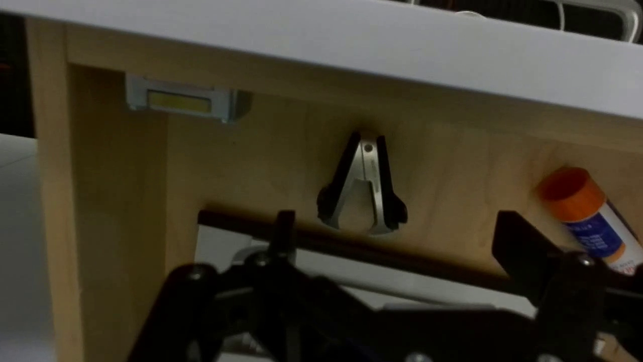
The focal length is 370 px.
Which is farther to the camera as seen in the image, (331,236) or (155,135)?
(331,236)

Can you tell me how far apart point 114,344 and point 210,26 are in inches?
6.46

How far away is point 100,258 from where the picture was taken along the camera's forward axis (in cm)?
15.8

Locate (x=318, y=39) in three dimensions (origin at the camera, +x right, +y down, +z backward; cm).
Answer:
(-0.2, -3.7, -9.6)

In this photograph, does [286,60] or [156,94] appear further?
[156,94]

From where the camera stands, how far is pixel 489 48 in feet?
0.316

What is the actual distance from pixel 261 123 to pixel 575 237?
0.192 metres

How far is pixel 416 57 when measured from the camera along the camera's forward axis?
97 mm

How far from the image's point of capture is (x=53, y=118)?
0.125 metres

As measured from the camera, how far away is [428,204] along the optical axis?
223 mm

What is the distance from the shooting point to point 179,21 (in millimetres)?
94

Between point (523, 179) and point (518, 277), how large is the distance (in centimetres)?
9.7

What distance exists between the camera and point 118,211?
166 millimetres

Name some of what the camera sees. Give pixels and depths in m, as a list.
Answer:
- glue stick (595, 227): 0.203 m
- drawer (261, 166): 0.213 m

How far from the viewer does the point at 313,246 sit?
0.222 meters

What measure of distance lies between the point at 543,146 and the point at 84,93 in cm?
22.6

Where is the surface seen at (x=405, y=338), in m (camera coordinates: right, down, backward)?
(0.016, 0.032, -0.075)

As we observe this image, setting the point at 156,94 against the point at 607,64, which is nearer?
the point at 607,64
